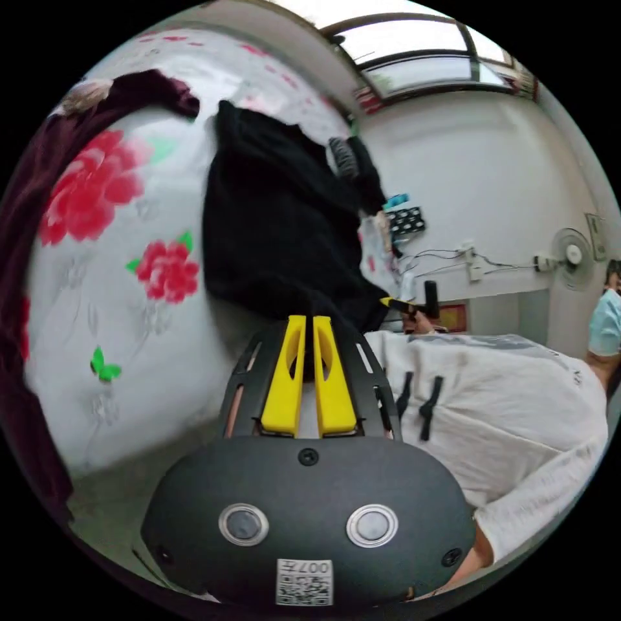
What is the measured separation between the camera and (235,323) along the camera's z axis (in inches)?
8.85

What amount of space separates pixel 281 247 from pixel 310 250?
7.4 centimetres

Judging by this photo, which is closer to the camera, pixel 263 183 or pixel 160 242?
pixel 160 242

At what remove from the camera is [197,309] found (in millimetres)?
186

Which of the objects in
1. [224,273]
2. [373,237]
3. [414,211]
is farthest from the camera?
[414,211]

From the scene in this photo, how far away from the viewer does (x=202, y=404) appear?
17.5cm

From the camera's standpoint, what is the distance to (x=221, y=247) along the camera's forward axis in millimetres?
206

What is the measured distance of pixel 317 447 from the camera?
48mm

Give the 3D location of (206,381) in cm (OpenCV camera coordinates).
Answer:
(-12.7, 7.7, 18.3)

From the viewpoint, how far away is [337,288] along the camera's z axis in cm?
39.5

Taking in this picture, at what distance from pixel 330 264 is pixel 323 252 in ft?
0.10

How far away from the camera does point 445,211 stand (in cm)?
104.6

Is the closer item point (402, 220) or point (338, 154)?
point (338, 154)

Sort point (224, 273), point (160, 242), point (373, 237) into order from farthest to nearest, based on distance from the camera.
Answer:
point (373, 237) → point (224, 273) → point (160, 242)

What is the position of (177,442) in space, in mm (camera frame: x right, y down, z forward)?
(-163, 151, 147)

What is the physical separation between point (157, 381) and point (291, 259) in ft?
0.85

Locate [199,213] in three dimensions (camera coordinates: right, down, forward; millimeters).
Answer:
(-151, -135, 189)

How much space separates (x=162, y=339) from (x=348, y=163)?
0.79m

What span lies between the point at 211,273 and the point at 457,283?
1583 mm

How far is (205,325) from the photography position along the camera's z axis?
19.2 cm

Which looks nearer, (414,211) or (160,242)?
(160,242)

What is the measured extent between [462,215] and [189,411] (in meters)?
1.75

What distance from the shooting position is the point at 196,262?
18.8 centimetres
